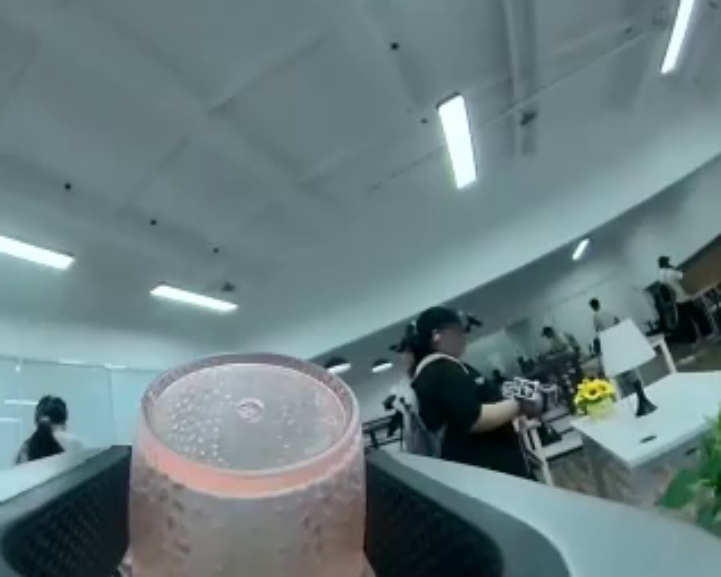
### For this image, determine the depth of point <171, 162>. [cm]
282.9 cm from the camera.

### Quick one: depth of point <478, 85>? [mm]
Approximately 3375 mm.

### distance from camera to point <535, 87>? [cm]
Somewhere near 328.8 cm.

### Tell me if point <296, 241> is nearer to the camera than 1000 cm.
yes

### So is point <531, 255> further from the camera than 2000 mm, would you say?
yes

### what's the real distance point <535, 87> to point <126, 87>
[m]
Best guess: 3.850 m.

